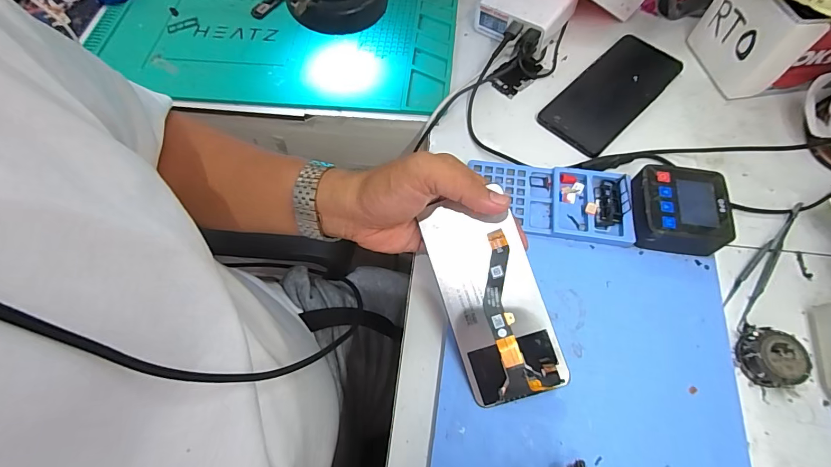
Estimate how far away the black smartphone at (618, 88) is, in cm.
42.9
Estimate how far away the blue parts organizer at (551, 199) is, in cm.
36.4
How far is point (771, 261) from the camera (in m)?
0.34
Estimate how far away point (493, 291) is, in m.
0.30
